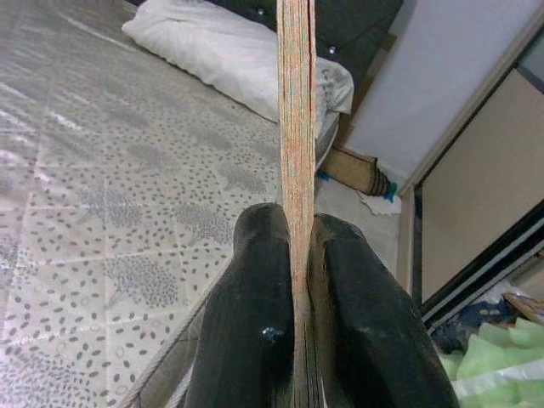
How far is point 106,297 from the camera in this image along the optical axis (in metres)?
0.437

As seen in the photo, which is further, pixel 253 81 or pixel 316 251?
pixel 253 81

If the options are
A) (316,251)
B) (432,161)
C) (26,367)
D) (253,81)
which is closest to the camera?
(316,251)

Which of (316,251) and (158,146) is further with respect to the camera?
(158,146)

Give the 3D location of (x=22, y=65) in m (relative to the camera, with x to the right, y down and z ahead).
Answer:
(-0.543, -0.296, 0.739)

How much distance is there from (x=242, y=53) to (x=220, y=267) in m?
0.625

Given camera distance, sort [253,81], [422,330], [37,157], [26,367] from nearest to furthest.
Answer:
[422,330] → [26,367] → [37,157] → [253,81]

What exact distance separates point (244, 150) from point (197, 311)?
43.3 cm

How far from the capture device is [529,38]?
1.241 metres

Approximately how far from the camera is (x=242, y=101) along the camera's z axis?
95.9cm

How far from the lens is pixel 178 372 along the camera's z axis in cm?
43.5

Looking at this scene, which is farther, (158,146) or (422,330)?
(158,146)

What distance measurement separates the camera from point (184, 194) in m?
0.624

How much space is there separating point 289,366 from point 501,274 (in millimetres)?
967

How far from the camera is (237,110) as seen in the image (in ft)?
3.100

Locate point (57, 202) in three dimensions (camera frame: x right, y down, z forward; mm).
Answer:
(-327, -1, 514)

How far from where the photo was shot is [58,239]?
1.544ft

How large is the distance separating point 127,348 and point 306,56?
413 millimetres

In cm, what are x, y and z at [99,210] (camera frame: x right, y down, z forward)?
(-27.2, 1.1, 53.0)

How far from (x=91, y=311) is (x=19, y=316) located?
0.072m

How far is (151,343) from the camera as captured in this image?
0.417 m

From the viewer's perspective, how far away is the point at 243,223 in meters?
0.088

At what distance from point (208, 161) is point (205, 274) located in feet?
0.933
